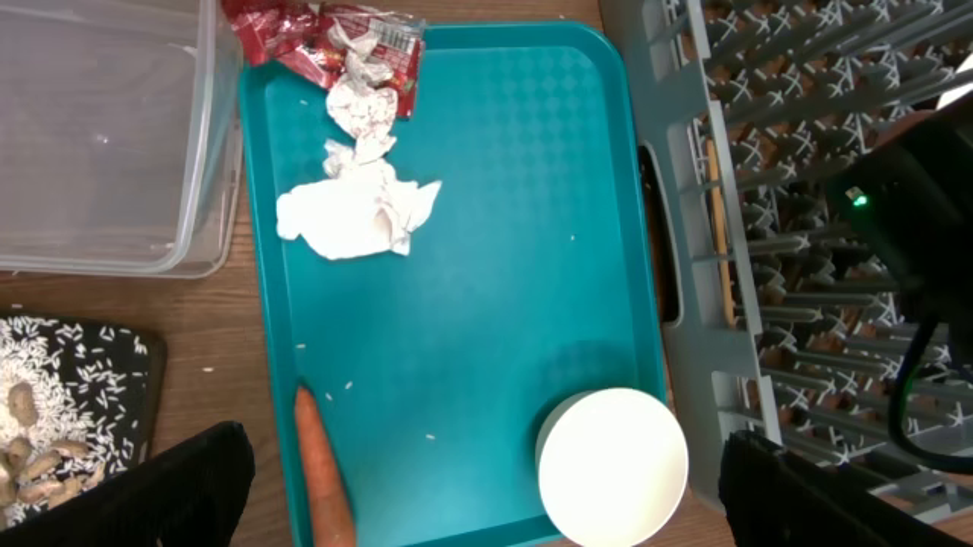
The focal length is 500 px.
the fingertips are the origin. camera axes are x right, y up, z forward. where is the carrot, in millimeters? [-115, -108, 255]
